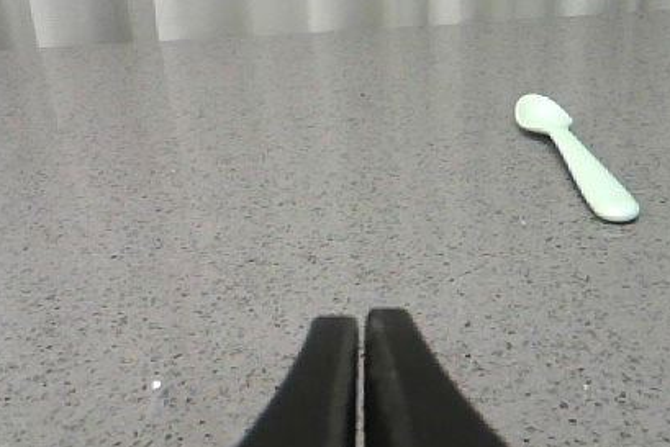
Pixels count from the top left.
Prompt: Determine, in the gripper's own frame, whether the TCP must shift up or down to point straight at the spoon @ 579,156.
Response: Move down.

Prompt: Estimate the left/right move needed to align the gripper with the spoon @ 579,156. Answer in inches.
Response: 5.1 inches right, approximately.

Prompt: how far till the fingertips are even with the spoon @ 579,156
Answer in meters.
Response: 0.316 meters ahead.

